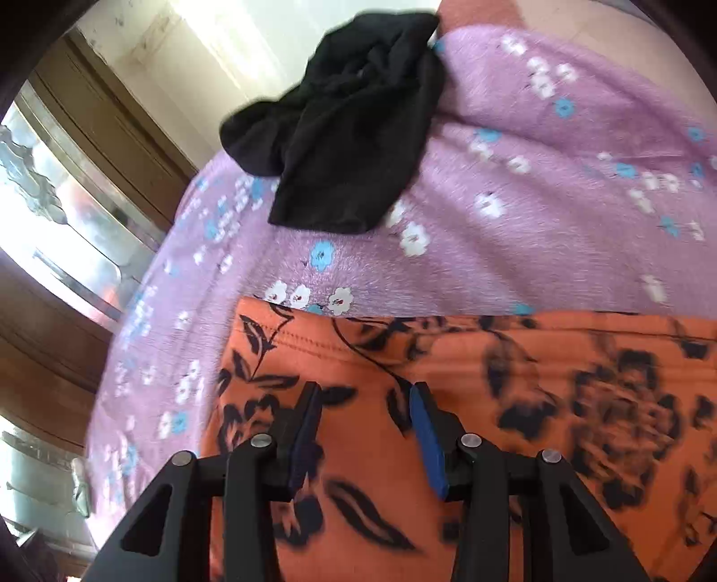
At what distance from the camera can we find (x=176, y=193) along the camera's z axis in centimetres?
69.5

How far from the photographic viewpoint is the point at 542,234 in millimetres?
149

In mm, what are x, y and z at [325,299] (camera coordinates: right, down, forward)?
(-26, -11, 191)

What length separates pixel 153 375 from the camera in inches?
9.21

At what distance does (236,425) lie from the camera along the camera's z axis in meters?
0.12

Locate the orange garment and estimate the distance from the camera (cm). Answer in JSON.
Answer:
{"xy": [515, 403], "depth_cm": 9.5}

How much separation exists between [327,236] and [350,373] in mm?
137

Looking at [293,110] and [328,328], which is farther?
[293,110]

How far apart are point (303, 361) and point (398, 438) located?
5.9 cm

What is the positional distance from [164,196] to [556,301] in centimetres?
99.7

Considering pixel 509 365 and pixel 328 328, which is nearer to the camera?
pixel 509 365

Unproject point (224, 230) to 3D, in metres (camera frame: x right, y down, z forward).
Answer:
(-0.175, -0.106, 0.304)

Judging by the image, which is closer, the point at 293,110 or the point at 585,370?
the point at 585,370

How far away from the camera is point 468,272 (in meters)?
0.16

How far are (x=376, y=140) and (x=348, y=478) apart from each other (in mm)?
268

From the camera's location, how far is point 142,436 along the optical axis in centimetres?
19.7

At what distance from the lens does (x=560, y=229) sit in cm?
14.4

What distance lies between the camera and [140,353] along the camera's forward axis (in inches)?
10.65

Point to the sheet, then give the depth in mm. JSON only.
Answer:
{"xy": [559, 215], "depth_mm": 148}
